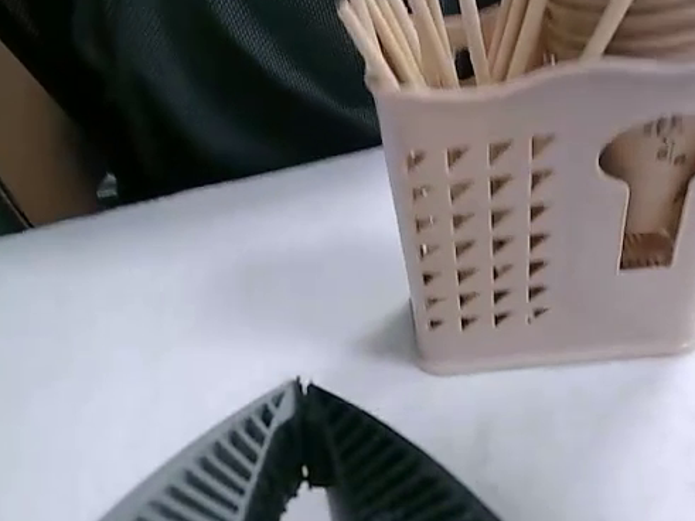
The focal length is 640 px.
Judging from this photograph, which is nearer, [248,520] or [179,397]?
[248,520]

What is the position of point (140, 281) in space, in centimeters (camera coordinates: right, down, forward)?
(-12.6, 1.2, 38.7)

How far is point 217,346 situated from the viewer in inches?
13.19

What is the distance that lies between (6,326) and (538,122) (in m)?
0.32

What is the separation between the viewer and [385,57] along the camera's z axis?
24.0 centimetres

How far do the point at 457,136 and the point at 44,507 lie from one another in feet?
0.78

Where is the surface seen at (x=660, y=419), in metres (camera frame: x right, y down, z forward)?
(0.129, 0.066, 0.271)

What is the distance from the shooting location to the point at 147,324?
1.171ft

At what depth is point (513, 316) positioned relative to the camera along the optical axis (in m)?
0.28

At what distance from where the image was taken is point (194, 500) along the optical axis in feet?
0.32

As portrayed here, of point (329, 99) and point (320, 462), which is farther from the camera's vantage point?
point (329, 99)

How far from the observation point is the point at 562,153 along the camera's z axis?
226 mm

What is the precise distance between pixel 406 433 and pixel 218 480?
0.19 metres

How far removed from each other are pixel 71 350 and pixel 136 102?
0.26 meters

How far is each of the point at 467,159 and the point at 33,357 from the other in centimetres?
26.8

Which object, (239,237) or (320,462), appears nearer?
(320,462)

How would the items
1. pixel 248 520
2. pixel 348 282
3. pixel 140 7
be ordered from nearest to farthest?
pixel 248 520
pixel 348 282
pixel 140 7

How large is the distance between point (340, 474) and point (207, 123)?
48.6cm

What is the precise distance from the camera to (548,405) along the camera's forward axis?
281 mm

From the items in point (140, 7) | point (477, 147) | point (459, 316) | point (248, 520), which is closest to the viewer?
point (248, 520)

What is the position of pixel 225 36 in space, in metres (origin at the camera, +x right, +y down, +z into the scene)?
(-0.096, -0.177, 0.511)

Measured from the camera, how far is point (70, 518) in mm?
276

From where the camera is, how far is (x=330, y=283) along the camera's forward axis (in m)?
0.36
